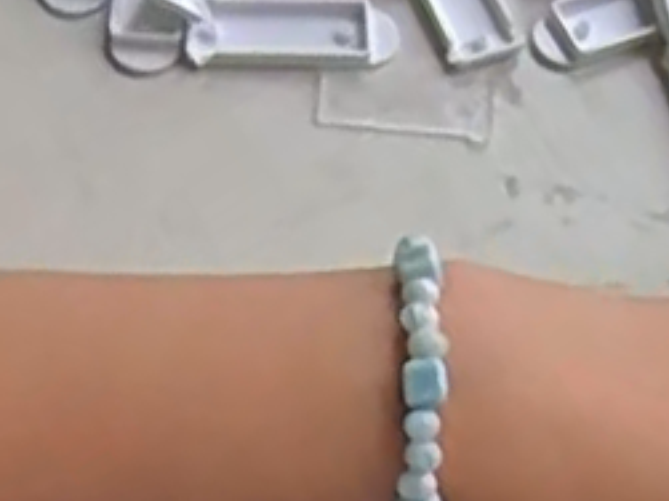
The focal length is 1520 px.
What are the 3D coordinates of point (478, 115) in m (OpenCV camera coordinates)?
(0.039, -0.037, 0.415)

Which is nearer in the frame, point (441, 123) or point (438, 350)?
point (438, 350)

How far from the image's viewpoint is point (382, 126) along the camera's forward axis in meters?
0.413

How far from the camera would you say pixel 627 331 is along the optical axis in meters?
0.299

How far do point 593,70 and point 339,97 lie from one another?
0.072m

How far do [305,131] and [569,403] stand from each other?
15.3 cm

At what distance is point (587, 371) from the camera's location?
0.286m

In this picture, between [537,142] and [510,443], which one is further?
[537,142]

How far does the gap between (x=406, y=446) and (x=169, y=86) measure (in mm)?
173

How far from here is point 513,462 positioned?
0.919 ft

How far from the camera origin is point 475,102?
417 mm

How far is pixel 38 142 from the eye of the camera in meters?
0.412

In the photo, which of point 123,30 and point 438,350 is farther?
point 123,30

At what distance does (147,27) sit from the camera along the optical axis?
420 millimetres

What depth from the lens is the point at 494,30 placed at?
1.396 feet

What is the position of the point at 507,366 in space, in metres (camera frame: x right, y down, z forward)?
(0.032, 0.021, 0.280)

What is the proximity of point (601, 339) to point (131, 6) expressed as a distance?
187 millimetres

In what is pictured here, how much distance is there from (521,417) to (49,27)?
20.9 cm

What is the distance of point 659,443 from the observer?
0.283 m

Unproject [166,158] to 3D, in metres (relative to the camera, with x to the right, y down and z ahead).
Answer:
(-0.045, -0.025, 0.409)

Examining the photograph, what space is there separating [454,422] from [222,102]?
0.164m
